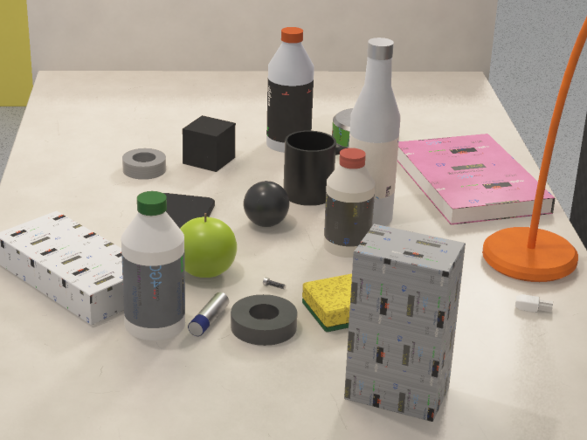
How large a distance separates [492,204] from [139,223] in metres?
0.501

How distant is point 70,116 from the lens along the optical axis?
5.739ft

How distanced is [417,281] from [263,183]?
0.416m

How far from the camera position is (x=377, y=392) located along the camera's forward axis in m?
1.136

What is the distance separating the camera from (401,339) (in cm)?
110.0

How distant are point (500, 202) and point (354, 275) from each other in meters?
0.458

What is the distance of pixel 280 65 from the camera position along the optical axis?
160.8 cm

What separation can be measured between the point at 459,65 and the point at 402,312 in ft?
3.119

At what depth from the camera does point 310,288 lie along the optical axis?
4.222ft

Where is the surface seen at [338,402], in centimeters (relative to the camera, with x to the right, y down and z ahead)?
(4.4, 17.7, 115.0)

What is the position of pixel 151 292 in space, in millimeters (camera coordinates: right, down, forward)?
(-145, 75, 1207)

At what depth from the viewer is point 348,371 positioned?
3.736ft

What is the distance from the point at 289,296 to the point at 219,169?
336 mm

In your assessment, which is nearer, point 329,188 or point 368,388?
point 368,388

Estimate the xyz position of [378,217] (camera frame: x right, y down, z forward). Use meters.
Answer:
(0.105, -0.003, 1.465)

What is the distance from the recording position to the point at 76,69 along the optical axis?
6.283ft

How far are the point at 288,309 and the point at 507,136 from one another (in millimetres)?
608

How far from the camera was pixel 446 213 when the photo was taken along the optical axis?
4.906 ft

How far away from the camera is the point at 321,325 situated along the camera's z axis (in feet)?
4.153
